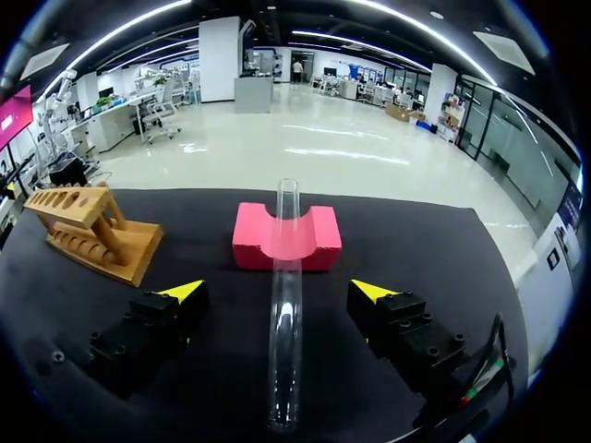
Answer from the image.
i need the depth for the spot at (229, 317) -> About 13 centimeters
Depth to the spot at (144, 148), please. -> About 216 centimeters
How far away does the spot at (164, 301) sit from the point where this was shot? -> About 7 centimeters
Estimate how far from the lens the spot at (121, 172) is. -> About 170 centimeters
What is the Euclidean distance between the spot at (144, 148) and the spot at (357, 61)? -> About 650 centimeters
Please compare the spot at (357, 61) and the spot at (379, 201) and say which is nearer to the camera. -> The spot at (379, 201)
